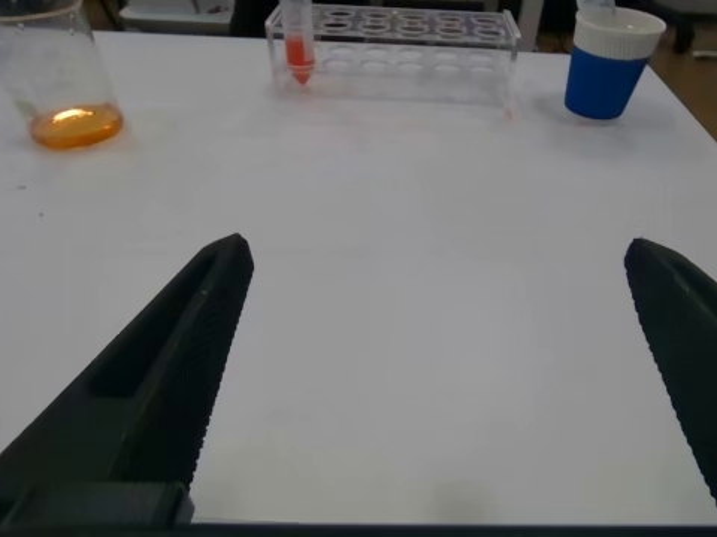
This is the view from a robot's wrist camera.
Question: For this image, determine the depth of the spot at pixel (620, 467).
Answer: 22.1 cm.

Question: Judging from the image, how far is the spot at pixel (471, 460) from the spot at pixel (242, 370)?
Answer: 12.9 cm.

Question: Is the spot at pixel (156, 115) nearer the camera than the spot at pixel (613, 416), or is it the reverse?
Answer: The spot at pixel (613, 416).

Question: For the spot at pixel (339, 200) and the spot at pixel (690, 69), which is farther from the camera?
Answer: The spot at pixel (690, 69).

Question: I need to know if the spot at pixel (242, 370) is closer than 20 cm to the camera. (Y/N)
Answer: N.

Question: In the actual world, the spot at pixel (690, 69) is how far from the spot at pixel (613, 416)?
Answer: 292.0 cm.

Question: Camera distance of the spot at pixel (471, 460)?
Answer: 22.8 cm.

